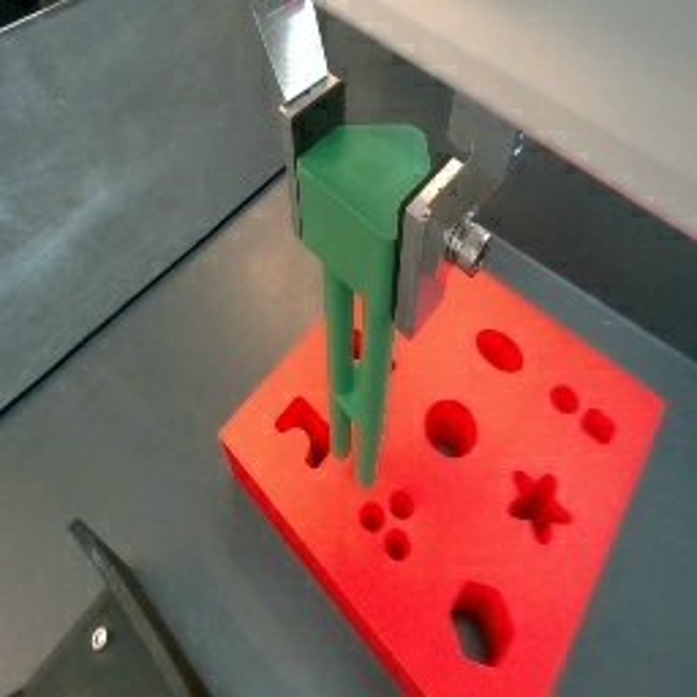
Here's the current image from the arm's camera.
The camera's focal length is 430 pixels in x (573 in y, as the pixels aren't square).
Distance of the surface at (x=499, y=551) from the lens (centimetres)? approx. 25.9cm
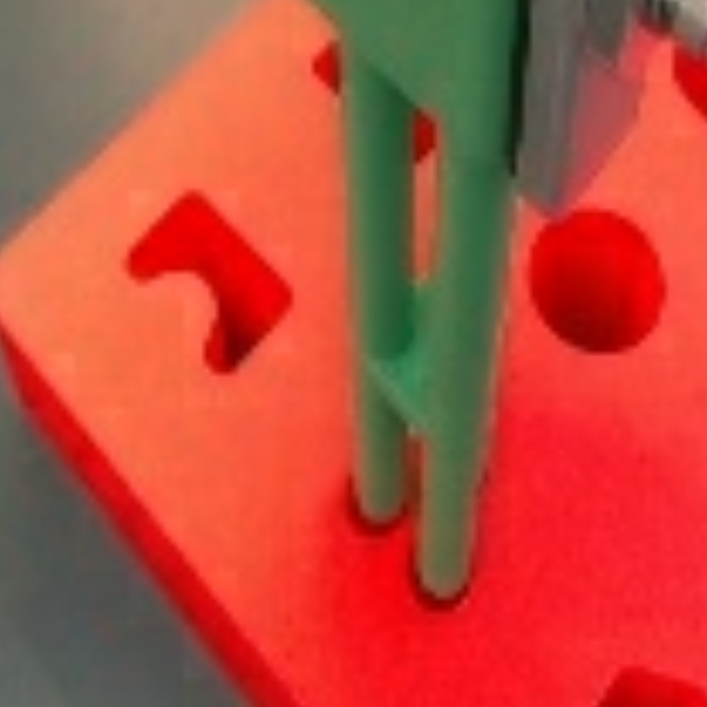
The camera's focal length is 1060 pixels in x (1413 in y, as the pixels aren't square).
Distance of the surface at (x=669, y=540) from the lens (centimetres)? approx. 24.7cm
